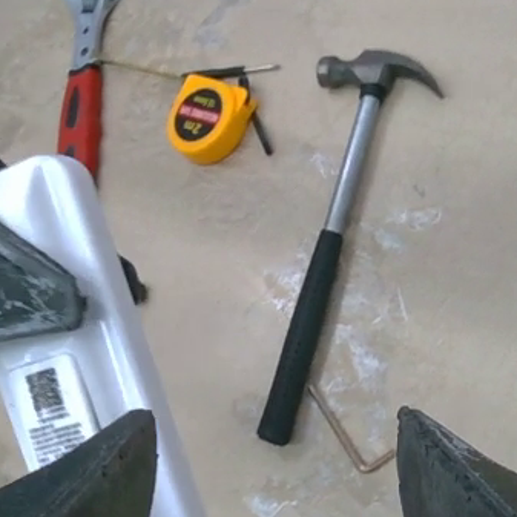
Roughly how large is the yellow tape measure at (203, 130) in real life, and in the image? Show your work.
Physical size ≈ 5.7 cm
Edges: (191, 159), (224, 81)
Apparent size = √((224 − 191)² + (159 − 81)²) = 85 px
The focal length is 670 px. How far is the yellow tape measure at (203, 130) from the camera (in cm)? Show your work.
Distance = focal length × physical size ÷ apparent size = 670 × 5.7 ÷ 85 = 44.9 cm
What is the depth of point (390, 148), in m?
0.401
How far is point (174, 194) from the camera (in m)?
0.475
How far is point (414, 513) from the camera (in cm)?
12.5
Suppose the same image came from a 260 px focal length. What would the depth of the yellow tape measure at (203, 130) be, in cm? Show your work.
Distance = focal length × physical size ÷ apparent size = 260 × 5.7 ÷ 85 = 17.4 cm
